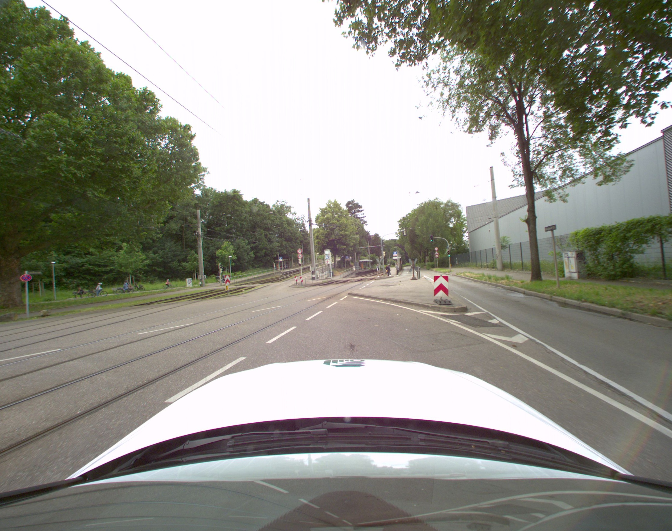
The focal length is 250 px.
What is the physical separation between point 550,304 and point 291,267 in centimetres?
6914

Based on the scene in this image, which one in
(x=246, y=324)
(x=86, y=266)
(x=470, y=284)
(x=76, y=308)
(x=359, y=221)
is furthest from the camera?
(x=359, y=221)

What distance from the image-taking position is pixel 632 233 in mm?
11143

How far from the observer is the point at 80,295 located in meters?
28.2

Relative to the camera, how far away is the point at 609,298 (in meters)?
7.46

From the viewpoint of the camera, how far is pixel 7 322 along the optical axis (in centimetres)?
1373

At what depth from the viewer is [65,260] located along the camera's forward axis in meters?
36.0

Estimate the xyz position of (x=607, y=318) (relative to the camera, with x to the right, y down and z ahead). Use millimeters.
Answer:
(6893, 1391, 6507)

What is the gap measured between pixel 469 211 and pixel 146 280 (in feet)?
204

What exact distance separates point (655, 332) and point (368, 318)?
6.10 metres

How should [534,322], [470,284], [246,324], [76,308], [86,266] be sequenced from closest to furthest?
[534,322], [246,324], [470,284], [76,308], [86,266]

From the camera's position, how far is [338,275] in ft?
151

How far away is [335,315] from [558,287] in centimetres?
968

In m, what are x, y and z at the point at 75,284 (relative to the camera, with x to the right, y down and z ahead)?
(-38.02, 2.81, 35.97)

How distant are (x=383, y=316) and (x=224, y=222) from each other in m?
62.0

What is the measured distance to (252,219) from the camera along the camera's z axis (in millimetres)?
58767

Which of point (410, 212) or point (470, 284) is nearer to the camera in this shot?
point (470, 284)

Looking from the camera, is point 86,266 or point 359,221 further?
point 359,221

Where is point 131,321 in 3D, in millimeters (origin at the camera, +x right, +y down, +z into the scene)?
(-8573, 2308, 10322)

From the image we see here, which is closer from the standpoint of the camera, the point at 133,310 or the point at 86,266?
the point at 133,310

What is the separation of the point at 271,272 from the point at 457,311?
54.4m

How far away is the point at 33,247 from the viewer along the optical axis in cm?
1915

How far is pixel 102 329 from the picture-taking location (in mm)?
8819
